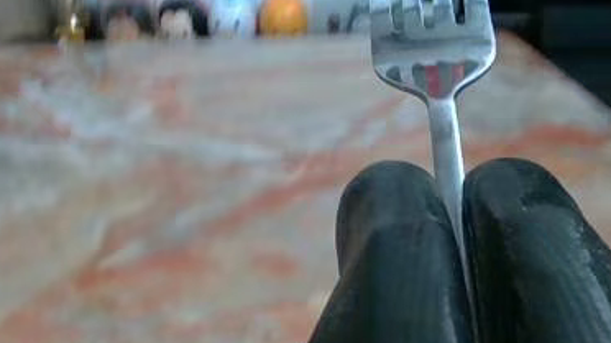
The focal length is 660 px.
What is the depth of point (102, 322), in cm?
30.4
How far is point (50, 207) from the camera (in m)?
0.408
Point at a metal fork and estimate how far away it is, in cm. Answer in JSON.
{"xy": [431, 51], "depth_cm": 12.5}
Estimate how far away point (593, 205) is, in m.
0.401
